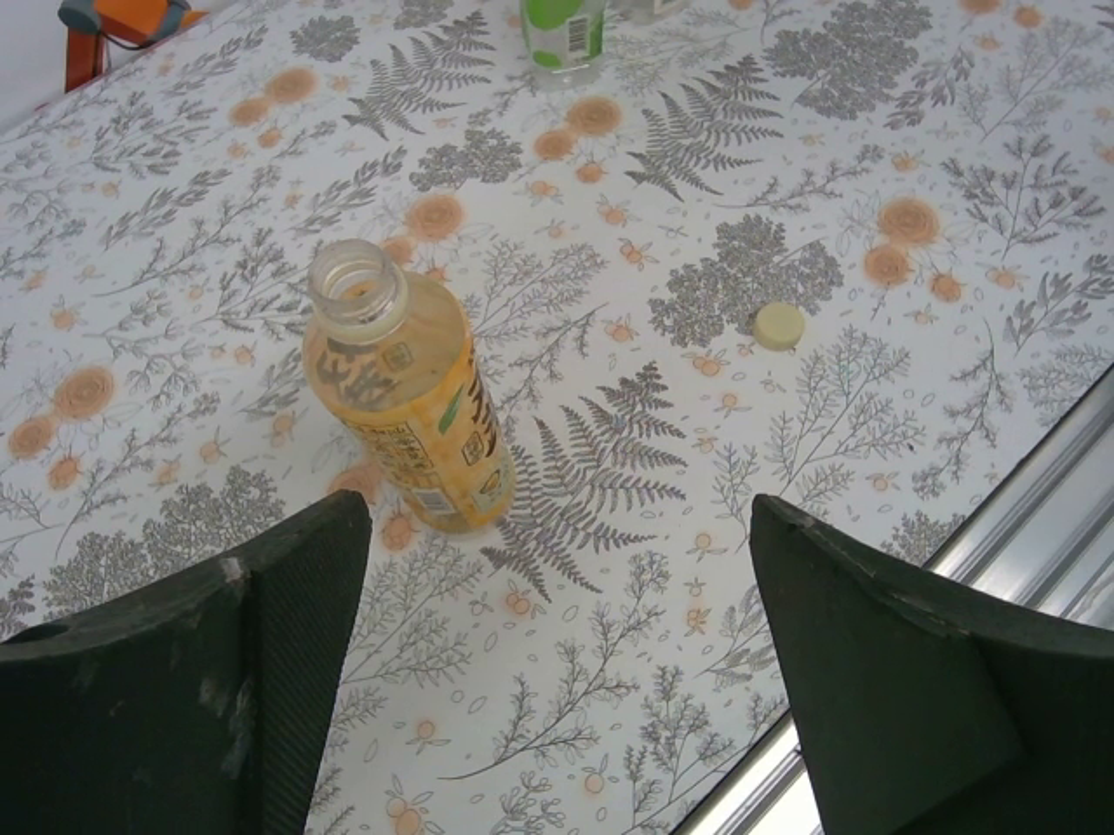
<question>Give the position of the tall amber-yellow bottle in the camera frame (x right, y up, z forward), in m.</question>
<answer>(-0.047, 0.000, 0.245)</answer>
